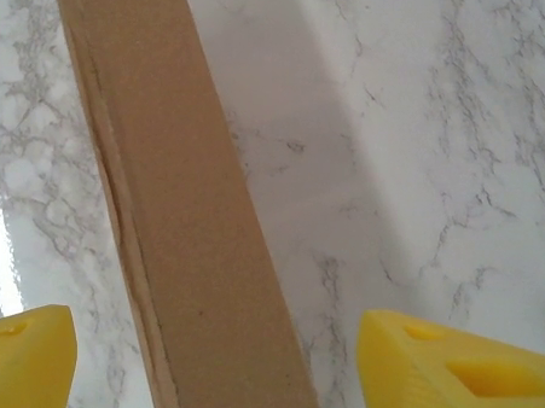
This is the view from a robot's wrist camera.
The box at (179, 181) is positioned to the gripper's left.
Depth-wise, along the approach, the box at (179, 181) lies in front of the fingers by 2.7 in.
